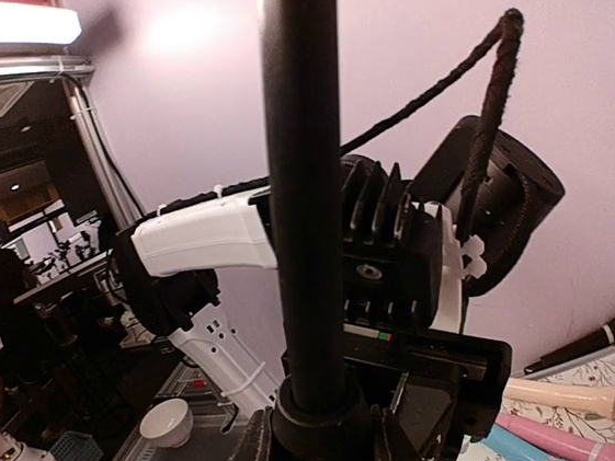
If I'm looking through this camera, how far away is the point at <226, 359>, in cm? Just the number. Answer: 38.6
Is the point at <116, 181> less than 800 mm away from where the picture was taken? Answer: yes
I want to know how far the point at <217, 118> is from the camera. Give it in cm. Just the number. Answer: 52.8
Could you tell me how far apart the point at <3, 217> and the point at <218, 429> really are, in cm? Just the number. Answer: 374.3
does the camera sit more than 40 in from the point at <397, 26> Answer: no
